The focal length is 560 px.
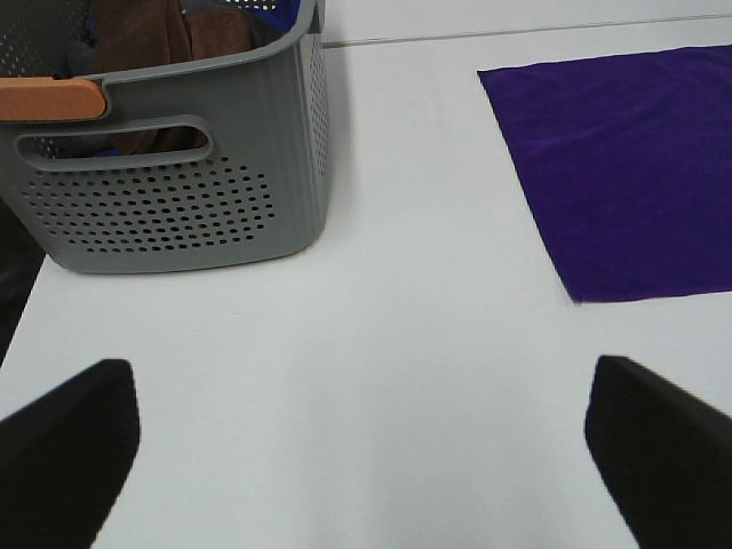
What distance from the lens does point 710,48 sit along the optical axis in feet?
2.06

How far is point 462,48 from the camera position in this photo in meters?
0.67

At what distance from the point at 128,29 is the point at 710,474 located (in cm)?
57.9

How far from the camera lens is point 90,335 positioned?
0.44 m

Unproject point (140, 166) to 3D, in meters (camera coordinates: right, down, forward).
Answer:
(-0.148, -0.055, 0.375)

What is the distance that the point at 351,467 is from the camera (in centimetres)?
35.8

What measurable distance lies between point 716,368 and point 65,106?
0.45 m

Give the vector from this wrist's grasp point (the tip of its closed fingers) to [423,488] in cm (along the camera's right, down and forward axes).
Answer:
(3.7, 11.4, 22.5)

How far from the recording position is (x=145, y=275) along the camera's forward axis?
47.3cm

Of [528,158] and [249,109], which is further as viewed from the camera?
[528,158]

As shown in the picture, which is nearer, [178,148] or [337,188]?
[178,148]

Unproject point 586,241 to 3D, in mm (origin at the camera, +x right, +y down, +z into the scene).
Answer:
(181, -6, 463)

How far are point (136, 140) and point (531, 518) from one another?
351 millimetres

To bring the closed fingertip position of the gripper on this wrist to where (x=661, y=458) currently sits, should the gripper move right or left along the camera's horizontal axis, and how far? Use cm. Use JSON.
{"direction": "right", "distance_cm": 5.1}

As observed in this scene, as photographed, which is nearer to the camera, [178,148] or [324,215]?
[178,148]

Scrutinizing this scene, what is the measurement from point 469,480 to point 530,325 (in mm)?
125

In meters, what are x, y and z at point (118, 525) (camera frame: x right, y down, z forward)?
(-0.149, 0.167, 0.345)

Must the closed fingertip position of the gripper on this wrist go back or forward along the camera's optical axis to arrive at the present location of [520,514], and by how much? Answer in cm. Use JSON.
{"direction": "forward", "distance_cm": 21.3}

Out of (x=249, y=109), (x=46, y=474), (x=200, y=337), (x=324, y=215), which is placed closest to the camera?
(x=46, y=474)

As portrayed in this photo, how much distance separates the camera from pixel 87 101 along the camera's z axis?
32.7 cm

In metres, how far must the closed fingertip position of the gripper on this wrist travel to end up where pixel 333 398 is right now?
0.28

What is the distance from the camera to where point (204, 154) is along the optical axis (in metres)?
0.37

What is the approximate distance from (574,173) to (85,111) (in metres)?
0.40

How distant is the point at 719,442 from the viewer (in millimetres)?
84

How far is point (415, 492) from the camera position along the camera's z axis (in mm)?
346

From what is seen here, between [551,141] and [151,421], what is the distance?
1.391 ft

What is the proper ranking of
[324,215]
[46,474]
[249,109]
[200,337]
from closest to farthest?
1. [46,474]
2. [249,109]
3. [200,337]
4. [324,215]
